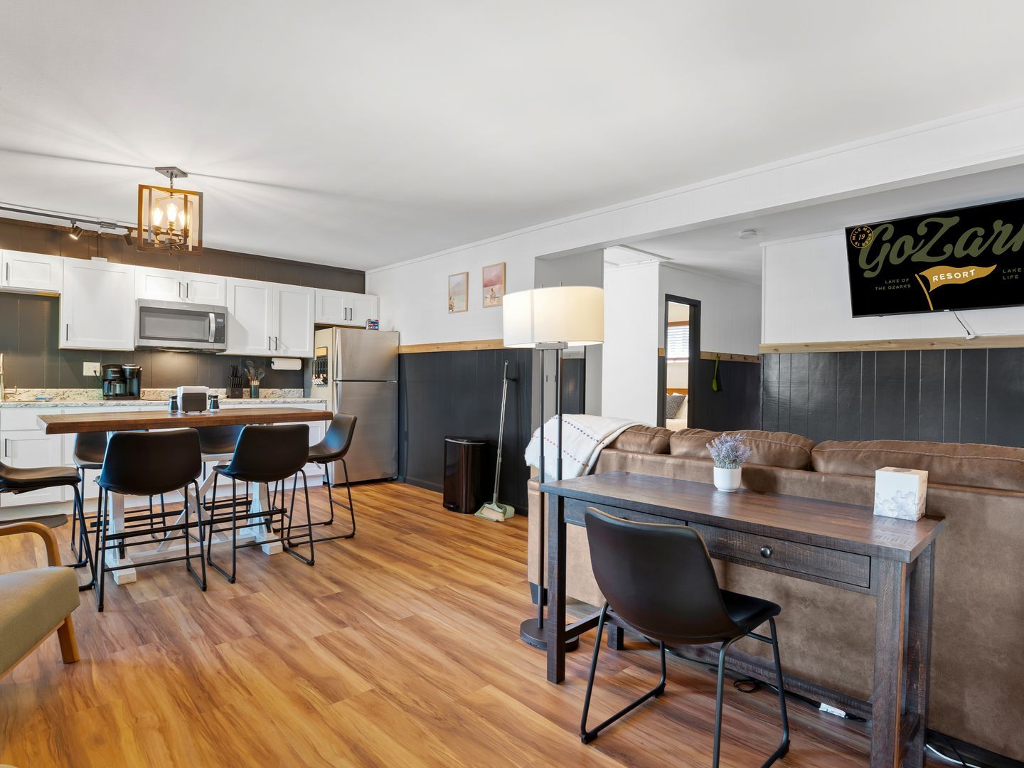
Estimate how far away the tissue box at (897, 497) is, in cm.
184.9
